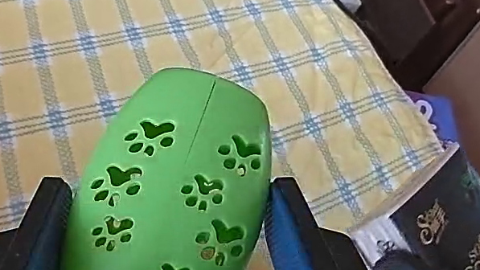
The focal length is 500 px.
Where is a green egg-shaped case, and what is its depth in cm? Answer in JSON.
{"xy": [172, 193], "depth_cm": 10.2}
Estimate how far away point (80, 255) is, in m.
0.10
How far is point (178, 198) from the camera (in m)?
0.10
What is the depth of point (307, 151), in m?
0.28
